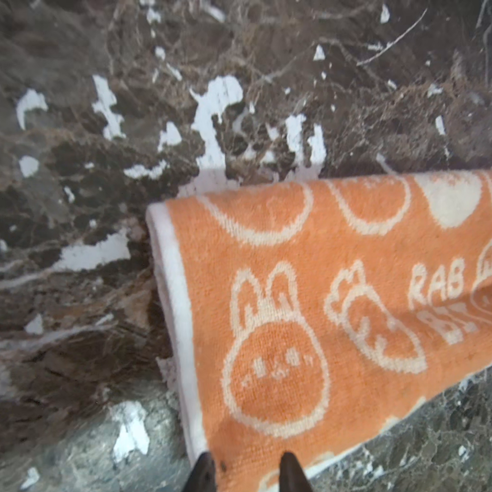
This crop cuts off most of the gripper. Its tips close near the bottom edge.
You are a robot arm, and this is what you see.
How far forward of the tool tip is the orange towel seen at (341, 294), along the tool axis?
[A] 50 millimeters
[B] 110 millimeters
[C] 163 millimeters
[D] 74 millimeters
D
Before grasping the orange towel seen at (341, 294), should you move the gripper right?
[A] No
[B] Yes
B
